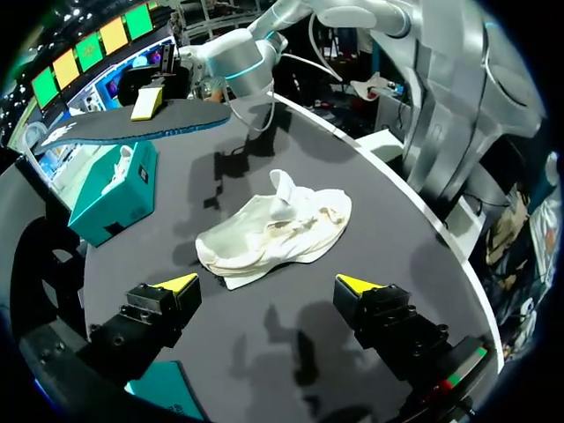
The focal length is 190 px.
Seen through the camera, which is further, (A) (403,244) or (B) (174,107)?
(A) (403,244)

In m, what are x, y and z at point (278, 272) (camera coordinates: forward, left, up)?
(0.326, -0.006, -0.112)

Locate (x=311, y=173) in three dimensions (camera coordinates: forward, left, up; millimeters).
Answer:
(462, -90, 96)

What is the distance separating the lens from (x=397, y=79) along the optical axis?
2.739ft

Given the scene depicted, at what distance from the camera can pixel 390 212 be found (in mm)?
366

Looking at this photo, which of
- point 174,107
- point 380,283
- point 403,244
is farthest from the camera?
point 403,244

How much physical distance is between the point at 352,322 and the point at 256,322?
24.7cm

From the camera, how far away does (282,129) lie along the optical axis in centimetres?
60.4

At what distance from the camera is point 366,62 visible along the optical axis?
2.143 meters

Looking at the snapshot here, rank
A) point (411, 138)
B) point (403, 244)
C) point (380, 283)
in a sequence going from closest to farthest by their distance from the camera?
point (380, 283), point (403, 244), point (411, 138)

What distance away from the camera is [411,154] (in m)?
0.605

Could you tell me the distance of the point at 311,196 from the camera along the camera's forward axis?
29.6cm

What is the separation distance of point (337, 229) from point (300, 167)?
222 mm

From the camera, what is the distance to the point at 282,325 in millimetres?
268

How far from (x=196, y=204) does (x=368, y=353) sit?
49.8 cm

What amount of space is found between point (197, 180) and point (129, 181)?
0.668 ft

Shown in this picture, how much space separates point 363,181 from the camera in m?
0.427

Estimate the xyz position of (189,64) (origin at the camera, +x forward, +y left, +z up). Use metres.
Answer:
(0.197, 0.133, 0.224)

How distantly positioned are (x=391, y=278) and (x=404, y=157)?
63.6 centimetres

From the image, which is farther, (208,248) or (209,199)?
(209,199)

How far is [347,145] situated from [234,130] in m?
0.407

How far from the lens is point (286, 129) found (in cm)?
60.7

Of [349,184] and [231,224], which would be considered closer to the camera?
[231,224]
